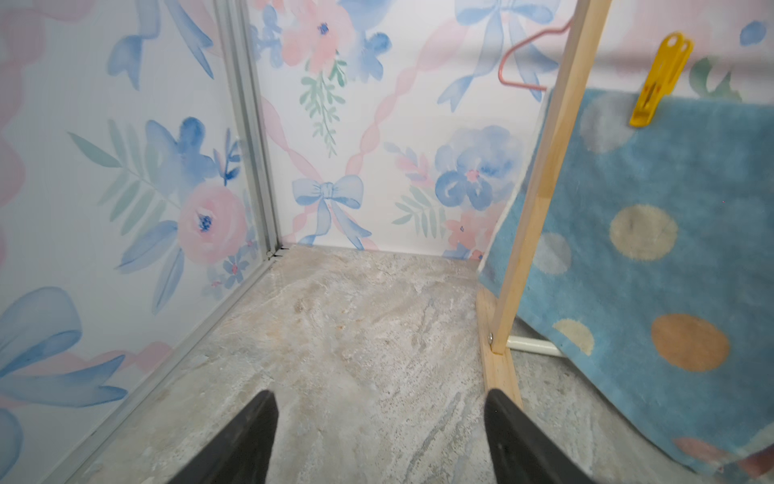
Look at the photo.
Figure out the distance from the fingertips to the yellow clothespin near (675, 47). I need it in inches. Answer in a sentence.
From the fingertips, the distance to the yellow clothespin comes to 11.6 inches.
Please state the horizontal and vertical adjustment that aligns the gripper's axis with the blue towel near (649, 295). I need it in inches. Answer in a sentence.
It's 9.0 inches right and 2.0 inches down in the gripper's frame.
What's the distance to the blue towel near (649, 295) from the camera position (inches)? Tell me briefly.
The depth of the blue towel is 9.1 inches.
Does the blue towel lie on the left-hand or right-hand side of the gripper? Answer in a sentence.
Horizontally, the blue towel is offset from the gripper to the right.
